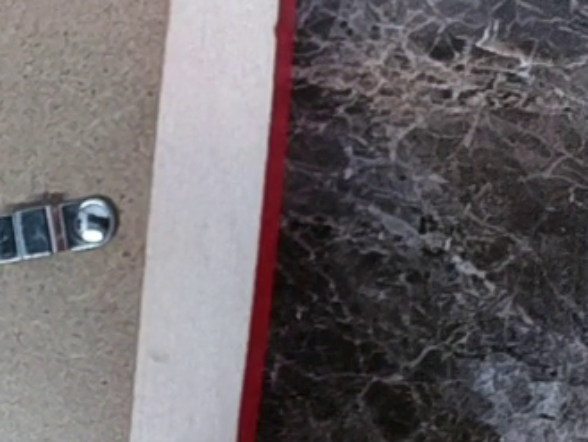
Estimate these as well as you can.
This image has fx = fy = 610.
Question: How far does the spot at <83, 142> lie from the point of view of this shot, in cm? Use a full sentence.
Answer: The estimated depth of the spot at <83, 142> from the camera is 9.9cm.

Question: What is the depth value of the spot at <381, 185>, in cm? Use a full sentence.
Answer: Seen from the camera, the spot at <381, 185> lies at a depth of 10.0cm.

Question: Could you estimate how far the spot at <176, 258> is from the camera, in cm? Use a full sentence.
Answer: The range from the camera to the spot at <176, 258> is 8.8cm.

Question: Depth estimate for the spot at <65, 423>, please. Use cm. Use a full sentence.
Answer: The camera's distance to the spot at <65, 423> comes out to 9.8cm.

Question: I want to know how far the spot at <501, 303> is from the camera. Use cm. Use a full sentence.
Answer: The estimated depth of the spot at <501, 303> from the camera is 9.8cm.

